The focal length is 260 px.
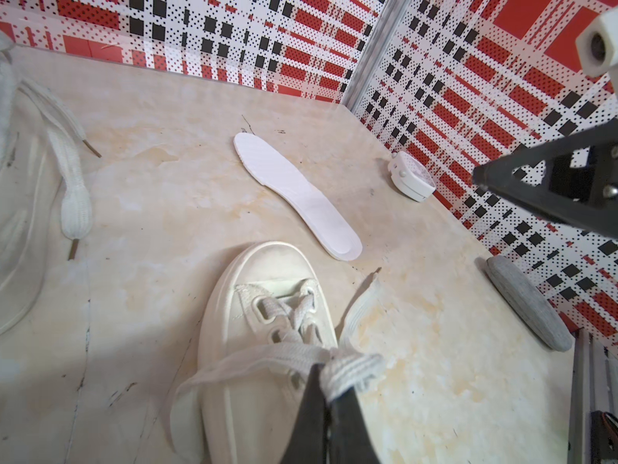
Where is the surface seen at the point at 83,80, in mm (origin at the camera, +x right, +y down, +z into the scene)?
(-281, -178, 346)

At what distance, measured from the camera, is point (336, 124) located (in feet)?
1.980

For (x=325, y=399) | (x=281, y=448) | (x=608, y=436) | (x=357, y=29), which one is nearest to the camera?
(x=325, y=399)

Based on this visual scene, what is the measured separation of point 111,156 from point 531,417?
539 mm

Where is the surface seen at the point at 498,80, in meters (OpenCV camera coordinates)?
(0.384, -0.287, 0.497)

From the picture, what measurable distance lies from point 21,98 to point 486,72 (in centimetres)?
67.9

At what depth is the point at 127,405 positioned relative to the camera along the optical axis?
0.557 ft

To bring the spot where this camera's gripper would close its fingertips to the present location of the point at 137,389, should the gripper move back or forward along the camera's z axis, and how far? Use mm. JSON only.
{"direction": "forward", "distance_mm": 81}

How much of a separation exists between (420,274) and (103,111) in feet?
1.479

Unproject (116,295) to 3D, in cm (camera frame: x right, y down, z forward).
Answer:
(-14.3, 4.4, 20.6)

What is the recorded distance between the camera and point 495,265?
0.425m

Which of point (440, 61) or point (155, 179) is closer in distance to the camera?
point (155, 179)

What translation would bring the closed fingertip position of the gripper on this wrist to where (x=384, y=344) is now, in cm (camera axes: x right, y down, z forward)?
(7.4, 6.2, 17.6)

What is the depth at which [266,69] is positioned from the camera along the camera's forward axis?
1.913 feet

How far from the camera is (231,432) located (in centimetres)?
14.5

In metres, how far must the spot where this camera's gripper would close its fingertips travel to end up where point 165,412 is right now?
0.139

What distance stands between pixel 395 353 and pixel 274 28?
0.593m

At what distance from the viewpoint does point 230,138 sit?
39.5 cm

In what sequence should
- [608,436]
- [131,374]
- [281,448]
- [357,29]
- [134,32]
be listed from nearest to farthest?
[281,448]
[131,374]
[608,436]
[134,32]
[357,29]

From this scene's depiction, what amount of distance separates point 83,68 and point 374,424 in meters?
0.516

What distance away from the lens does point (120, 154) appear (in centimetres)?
29.3

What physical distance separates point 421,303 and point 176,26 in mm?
568

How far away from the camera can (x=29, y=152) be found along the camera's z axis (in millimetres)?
178

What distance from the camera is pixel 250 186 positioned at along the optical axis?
1.136 ft

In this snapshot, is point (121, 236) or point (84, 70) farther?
point (84, 70)

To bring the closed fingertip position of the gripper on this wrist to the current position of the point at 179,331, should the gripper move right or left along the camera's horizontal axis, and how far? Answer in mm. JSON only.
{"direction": "left", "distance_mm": 105}

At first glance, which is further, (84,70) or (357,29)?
(357,29)
